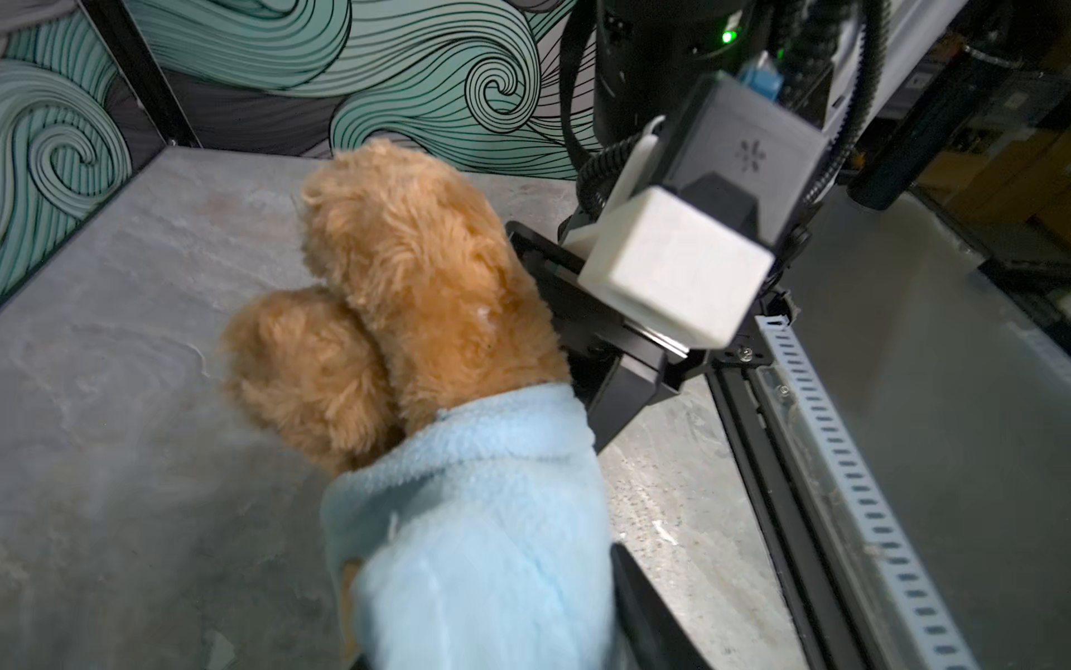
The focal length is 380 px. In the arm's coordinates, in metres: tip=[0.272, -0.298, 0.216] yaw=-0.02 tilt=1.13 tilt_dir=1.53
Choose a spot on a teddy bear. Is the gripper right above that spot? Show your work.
Teddy bear: pixel (403, 368)
Going straight down, the gripper lands at: (508, 624)
Offset right in the picture ≈ -0.034 m
Offset up in the picture ≈ 0.041 m
Picture right, in the arm's axes = (cos(yaw), sin(yaw)) = (cos(-0.02), sin(-0.02)) = (1.000, -0.020)
Picture up, in the arm's axes = (-sin(yaw), cos(yaw)) = (0.020, 1.000)
Move = offset right × picture right + offset up × picture up = -0.034 × (1.000, -0.020) + 0.041 × (0.020, 1.000) = (-0.033, 0.042) m
Goal = tip + move = (0.272, -0.298) + (-0.033, 0.042) = (0.239, -0.256) m
Distance to move = √((-0.033)² + 0.042²) = 0.053 m
Lined up (within 0.02 m)? 0.053 ≥ 0.02, so no
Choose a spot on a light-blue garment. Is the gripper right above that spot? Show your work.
Light-blue garment: pixel (503, 452)
Going straight down, the gripper lands at: (508, 624)
Offset right in the picture ≈ -0.006 m
Offset up in the picture ≈ 0.021 m
Picture right, in the arm's axes = (cos(yaw), sin(yaw)) = (cos(-0.02), sin(-0.02)) = (1.000, -0.020)
Picture up, in the arm's axes = (-sin(yaw), cos(yaw)) = (0.020, 1.000)
Move = offset right × picture right + offset up × picture up = -0.006 × (1.000, -0.020) + 0.021 × (0.020, 1.000) = (-0.006, 0.021) m
Goal = tip + move = (0.272, -0.298) + (-0.006, 0.021) = (0.266, -0.277) m
Distance to move = √((-0.006)² + 0.021²) = 0.022 m
Lined up (within 0.02 m)? 0.022 ≥ 0.02, so no
